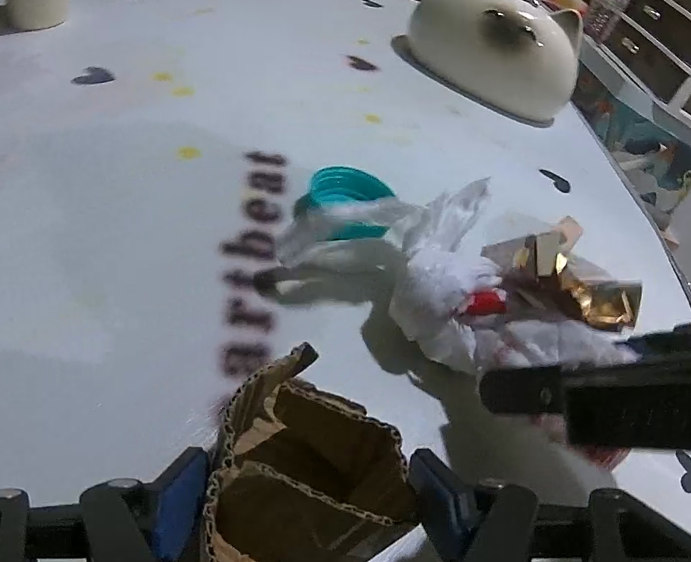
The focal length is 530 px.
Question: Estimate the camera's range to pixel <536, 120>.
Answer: about 50 cm

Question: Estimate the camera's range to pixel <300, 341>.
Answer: about 23 cm

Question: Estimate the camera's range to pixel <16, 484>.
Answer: about 15 cm

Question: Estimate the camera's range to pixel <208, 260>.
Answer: about 25 cm

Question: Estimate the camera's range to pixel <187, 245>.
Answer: about 25 cm

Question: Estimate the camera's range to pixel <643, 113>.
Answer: about 87 cm

